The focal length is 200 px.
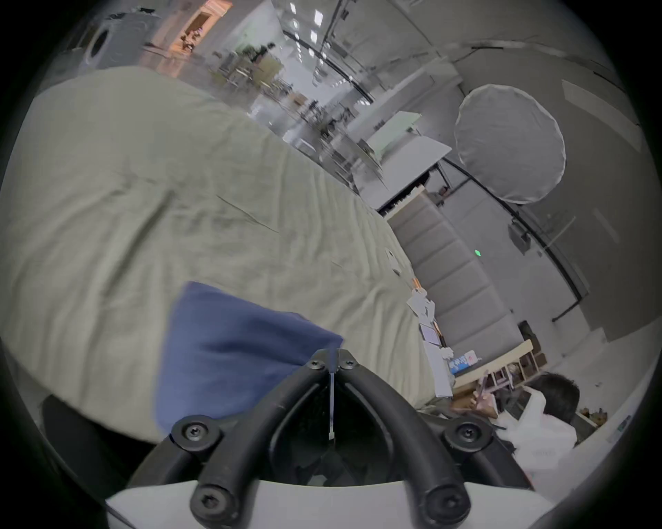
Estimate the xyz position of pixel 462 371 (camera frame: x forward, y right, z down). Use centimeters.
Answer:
(65.2, 57.2, 46.2)

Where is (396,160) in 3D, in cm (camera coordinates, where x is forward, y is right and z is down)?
(320.8, 121.6, -195.8)

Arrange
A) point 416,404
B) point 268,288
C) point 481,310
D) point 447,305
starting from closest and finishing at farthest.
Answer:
1. point 268,288
2. point 416,404
3. point 481,310
4. point 447,305

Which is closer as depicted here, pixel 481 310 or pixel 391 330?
pixel 391 330

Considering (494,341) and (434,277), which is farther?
(434,277)

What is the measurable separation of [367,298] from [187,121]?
731mm

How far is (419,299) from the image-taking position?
2.667ft

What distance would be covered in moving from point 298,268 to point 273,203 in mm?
184

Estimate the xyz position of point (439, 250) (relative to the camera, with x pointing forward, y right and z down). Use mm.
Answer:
(985, 601, -81)

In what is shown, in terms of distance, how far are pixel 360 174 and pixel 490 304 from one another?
156.38 inches

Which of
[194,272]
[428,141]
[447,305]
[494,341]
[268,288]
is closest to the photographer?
[194,272]

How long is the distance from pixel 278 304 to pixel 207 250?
0.446 feet

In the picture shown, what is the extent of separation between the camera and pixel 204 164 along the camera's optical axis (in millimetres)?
332

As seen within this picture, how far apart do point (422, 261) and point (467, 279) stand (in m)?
0.284

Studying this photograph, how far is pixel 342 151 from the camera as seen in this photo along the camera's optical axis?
5186 millimetres

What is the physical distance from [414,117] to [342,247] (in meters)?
4.240

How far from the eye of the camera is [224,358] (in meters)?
0.146

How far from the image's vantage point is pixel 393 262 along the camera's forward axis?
0.851 m

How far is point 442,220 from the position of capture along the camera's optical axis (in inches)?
40.66

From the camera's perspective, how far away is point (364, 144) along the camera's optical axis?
3.357m

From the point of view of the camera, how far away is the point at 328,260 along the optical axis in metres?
0.478

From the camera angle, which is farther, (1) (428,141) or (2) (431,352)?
(1) (428,141)

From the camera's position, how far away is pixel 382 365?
0.385 meters
